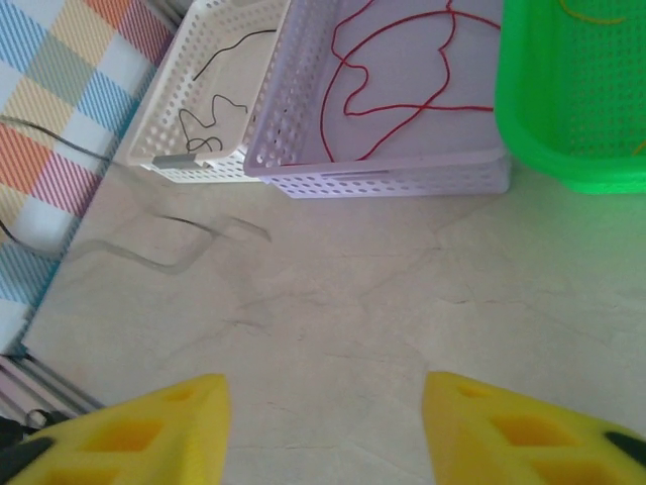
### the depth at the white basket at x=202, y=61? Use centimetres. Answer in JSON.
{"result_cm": 62.0}

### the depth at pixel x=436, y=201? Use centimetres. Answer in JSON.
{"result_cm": 38.2}

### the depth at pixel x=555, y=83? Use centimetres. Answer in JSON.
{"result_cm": 35.2}

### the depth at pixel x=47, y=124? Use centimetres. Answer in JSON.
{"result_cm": 67.5}

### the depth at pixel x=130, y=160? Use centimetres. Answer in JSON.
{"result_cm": 52.7}

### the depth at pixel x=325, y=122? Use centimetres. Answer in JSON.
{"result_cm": 48.4}

